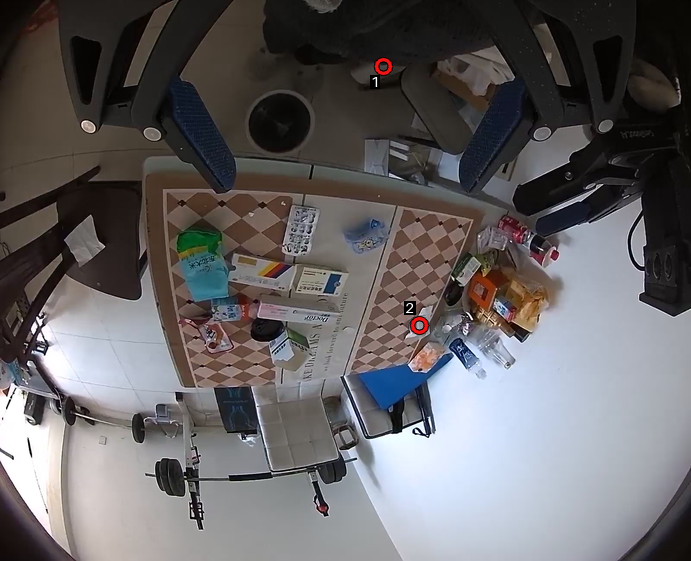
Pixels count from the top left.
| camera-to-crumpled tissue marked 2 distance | 85.7 cm |
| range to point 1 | 77.6 cm |
